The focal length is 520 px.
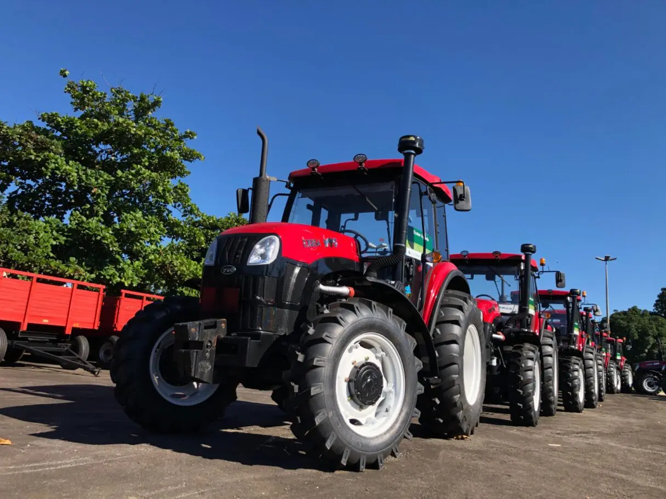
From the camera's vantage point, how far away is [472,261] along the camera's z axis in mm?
9852

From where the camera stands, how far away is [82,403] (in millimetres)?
6457

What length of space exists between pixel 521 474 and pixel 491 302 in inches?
181

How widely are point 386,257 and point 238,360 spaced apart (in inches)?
65.4

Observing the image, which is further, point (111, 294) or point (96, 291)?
point (111, 294)

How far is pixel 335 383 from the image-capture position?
3678mm

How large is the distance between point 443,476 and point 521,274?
21.8 ft

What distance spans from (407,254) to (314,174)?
1352 mm

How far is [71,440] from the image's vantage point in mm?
4109

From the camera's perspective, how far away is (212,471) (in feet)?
11.3

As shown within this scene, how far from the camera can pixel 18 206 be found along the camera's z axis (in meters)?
17.0

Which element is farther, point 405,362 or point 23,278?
point 23,278

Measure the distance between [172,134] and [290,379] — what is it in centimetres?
1894

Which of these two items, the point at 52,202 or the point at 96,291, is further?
the point at 52,202

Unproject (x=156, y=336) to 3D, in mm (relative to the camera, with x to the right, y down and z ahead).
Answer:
(-1600, 785, 4750)

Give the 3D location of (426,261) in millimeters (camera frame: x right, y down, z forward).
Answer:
(1010, 124, 5645)

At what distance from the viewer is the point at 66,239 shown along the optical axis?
16.4 m

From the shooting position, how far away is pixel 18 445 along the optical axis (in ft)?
12.5

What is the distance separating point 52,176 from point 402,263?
15660mm

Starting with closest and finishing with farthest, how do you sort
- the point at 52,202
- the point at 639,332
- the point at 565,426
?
the point at 565,426
the point at 52,202
the point at 639,332

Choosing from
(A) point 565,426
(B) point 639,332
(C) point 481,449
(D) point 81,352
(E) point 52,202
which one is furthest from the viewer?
(B) point 639,332

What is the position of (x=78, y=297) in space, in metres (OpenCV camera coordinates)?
(-6.45, 1.22, 13.27)

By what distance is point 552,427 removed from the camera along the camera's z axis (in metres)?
7.60
